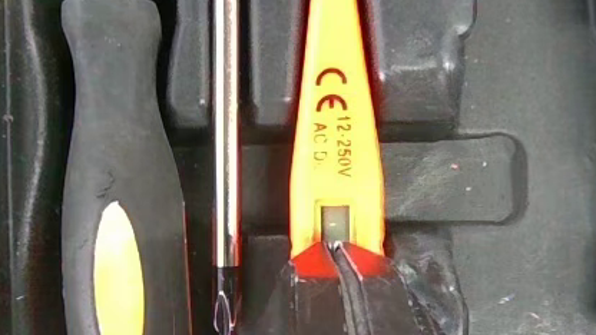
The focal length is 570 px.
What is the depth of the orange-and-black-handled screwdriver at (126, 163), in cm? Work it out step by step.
Real size ≈ 2.0 cm
Opposite edges: (67, 166), (173, 161)
Apparent size = √((173 − 67)² + (166 − 161)²) = 106 px
Distance = focal length × real size ÷ apparent size = 570 × 2.0 ÷ 106 = 10.8 cm
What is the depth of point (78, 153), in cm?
10.5
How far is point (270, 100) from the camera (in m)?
0.111
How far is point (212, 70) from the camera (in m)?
0.110
